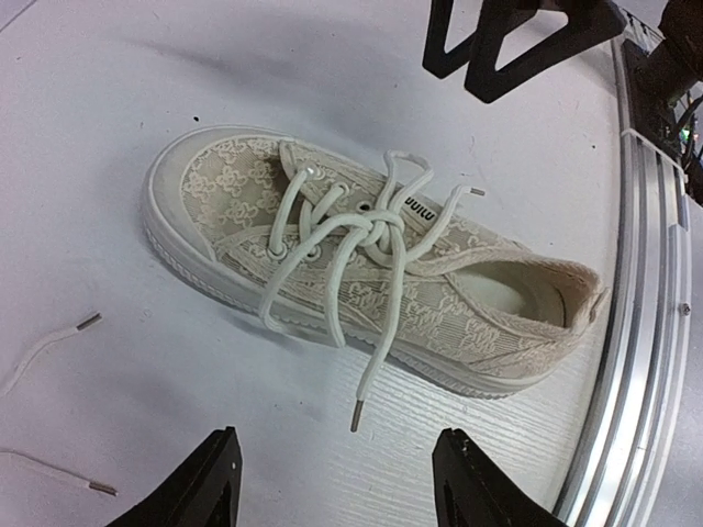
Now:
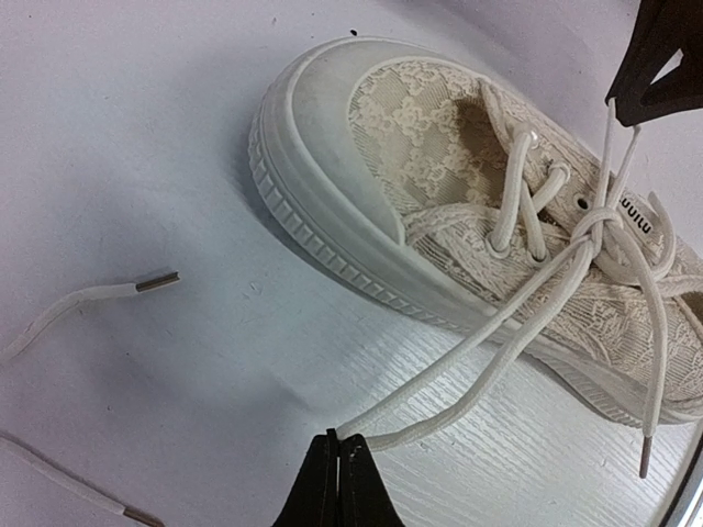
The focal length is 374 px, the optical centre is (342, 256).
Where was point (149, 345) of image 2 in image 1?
[91, 363]
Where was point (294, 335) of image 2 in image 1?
[176, 339]
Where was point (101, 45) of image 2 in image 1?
[32, 166]
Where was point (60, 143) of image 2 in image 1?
[18, 242]
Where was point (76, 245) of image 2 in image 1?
[38, 308]
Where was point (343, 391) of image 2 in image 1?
[213, 372]
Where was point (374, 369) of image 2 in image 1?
[231, 353]
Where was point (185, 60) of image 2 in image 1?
[88, 169]
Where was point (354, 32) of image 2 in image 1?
[196, 118]
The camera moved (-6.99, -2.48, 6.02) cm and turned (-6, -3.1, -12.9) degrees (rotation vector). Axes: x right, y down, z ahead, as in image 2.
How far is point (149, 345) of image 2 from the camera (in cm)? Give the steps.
In image 1: (91, 363)
Lens distortion: too large to triangulate
Depth by eye ≈ 13.1 cm
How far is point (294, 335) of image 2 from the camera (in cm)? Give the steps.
In image 1: (176, 339)
Lens distortion: too large to triangulate
Depth by eye ≈ 13.9 cm
